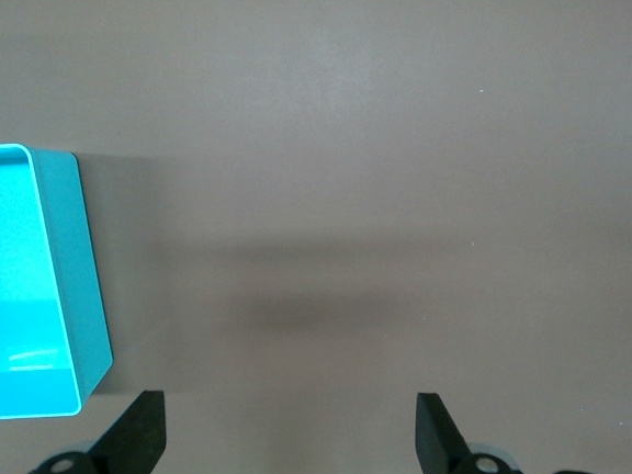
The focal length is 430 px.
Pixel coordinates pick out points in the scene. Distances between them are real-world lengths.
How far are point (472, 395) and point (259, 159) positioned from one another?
0.45 meters

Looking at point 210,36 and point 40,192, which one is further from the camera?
point 210,36

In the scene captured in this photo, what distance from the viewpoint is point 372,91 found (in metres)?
0.52

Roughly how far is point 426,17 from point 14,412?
701 millimetres

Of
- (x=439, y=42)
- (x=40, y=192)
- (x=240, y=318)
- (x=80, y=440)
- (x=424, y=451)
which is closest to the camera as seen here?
(x=424, y=451)

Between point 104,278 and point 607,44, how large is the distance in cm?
70.5

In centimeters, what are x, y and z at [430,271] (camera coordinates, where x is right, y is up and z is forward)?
(15.5, -4.7, 57.2)

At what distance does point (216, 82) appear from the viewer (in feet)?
1.71

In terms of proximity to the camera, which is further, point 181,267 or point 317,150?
point 181,267

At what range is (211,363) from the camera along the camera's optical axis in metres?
0.61

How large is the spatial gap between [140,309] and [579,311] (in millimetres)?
609

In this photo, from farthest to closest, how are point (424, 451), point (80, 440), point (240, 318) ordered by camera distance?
1. point (80, 440)
2. point (240, 318)
3. point (424, 451)

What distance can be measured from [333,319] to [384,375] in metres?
0.11

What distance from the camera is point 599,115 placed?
20.64 inches

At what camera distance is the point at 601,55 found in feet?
1.67

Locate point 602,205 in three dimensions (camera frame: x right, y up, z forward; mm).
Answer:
(376, 41, 549)

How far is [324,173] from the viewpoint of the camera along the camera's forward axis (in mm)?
545

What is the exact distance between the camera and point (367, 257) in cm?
56.8

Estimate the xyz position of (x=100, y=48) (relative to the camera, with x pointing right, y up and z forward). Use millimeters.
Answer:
(-262, 228, 515)

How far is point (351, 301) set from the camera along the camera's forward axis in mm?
582

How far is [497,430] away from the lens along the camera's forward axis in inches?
24.60

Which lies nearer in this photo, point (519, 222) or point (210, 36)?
point (210, 36)

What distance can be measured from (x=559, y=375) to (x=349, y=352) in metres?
0.30
